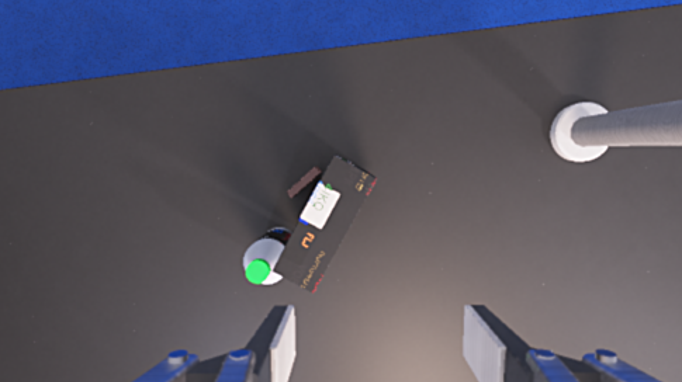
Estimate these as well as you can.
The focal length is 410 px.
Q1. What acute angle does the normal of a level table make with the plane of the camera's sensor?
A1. about 85°

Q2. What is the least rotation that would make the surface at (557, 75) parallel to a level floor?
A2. about 0°

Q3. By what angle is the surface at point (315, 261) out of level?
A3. about 0°

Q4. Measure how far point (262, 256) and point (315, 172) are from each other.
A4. about 6in

